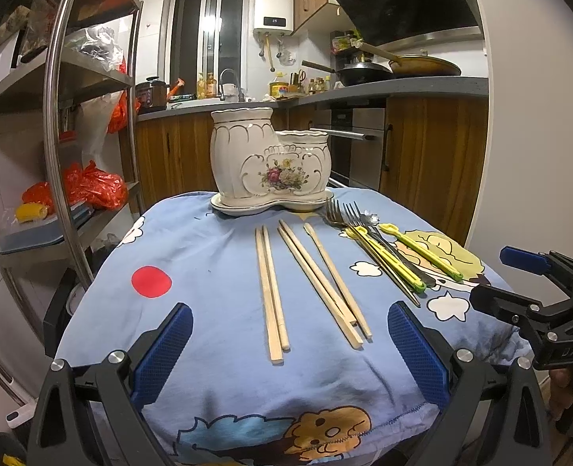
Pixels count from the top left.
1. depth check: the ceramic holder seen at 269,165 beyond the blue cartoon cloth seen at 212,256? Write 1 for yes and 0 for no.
1
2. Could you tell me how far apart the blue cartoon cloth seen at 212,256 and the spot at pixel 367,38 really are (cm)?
171.8
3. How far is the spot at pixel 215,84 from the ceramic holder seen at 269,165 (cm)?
205.7
